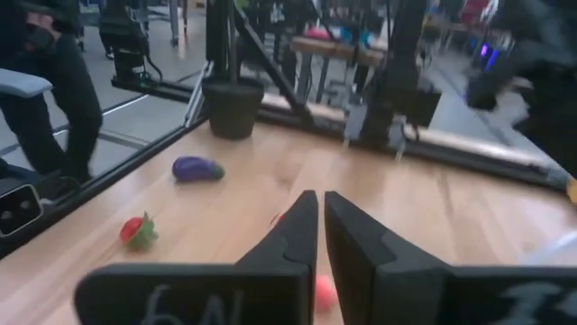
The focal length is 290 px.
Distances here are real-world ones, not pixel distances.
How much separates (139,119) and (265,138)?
218.7 centimetres

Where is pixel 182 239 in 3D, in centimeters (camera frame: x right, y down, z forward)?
(-12.2, 9.2, 33.9)

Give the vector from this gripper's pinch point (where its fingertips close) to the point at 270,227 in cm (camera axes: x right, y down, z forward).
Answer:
(-3.2, 6.6, 26.7)

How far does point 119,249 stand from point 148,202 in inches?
3.16

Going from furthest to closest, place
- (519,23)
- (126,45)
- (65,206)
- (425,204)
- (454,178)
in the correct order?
(126,45)
(454,178)
(425,204)
(65,206)
(519,23)

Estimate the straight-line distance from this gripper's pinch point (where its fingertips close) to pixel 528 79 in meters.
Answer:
0.204

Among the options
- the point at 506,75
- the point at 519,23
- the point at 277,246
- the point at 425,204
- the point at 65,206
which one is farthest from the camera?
the point at 425,204

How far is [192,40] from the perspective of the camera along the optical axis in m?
4.067

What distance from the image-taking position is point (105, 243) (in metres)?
0.320

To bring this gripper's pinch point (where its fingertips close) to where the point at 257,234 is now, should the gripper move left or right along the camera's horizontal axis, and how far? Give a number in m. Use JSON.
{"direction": "left", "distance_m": 0.048}

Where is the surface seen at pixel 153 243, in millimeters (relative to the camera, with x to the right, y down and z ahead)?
(-151, 93, 329)

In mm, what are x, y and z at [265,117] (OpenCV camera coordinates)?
(-49, -95, 648)

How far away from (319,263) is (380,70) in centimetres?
53.2

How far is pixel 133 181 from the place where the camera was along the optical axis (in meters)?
0.417

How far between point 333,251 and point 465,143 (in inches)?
28.35

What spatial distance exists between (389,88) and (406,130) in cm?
15.5

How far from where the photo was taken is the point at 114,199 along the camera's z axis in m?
0.381

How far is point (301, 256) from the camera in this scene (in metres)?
0.060

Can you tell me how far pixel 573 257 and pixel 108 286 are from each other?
1.609ft

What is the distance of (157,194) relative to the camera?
40.1 centimetres

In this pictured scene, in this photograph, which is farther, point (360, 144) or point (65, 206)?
point (360, 144)

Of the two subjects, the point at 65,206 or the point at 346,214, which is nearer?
the point at 346,214

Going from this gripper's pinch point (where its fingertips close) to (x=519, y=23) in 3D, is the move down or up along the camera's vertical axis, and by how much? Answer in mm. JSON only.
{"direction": "up", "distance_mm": 138}

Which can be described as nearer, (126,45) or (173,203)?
(173,203)

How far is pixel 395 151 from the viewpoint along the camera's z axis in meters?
0.591

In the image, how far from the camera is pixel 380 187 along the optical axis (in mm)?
491

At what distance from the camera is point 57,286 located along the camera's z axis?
0.270 metres
